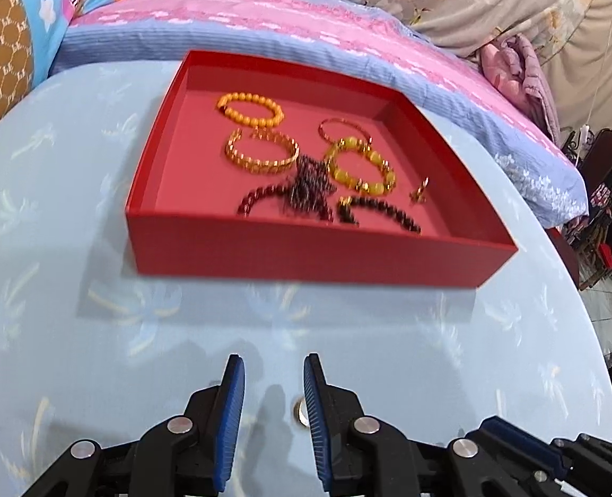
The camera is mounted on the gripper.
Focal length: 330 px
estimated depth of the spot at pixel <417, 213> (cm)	26.8
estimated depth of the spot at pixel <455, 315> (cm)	20.9
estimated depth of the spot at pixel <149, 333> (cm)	14.2
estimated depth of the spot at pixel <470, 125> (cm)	54.0
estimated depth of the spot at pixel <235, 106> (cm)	29.7
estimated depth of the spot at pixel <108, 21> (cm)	36.0
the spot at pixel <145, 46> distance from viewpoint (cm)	37.3
